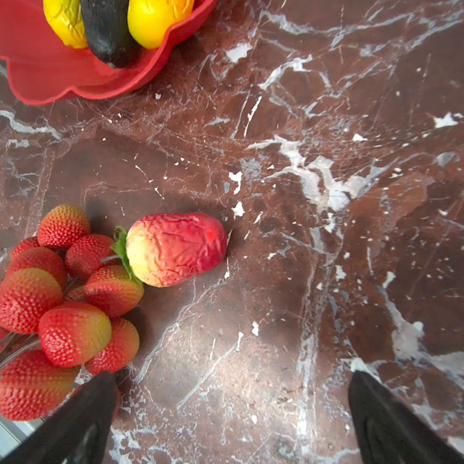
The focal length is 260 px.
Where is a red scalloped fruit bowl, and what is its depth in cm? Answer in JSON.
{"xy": [49, 70], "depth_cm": 24.4}
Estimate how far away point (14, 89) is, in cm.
21.8
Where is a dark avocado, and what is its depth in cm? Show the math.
Position in the image: (116, 49)
Edge pixels: (86, 37), (128, 27)
Apparent size = √((128 − 86)² + (37 − 27)²) = 43 px
Actual size ≈ 3.5 cm
Distance from the camera = focal length × actual size / apparent size = 260 × 3.5 / 43 = 21.2 cm
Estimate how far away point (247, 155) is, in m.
0.204
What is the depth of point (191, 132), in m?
0.221
